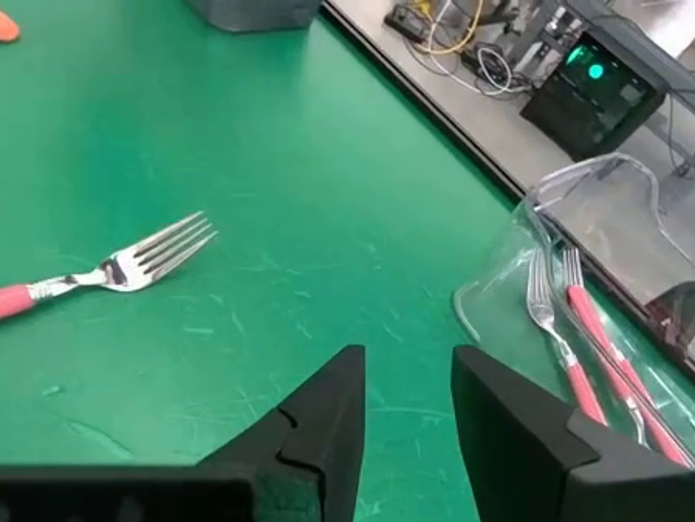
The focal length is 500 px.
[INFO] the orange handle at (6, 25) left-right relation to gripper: left
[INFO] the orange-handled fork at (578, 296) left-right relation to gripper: right
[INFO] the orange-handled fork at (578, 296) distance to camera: 41.3 centimeters
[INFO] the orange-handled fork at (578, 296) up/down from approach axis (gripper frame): down: 10.2 centimeters
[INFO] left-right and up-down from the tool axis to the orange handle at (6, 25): left: 25.9 centimeters, up: 10.0 centimeters
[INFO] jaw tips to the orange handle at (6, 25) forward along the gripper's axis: 28.7 centimeters
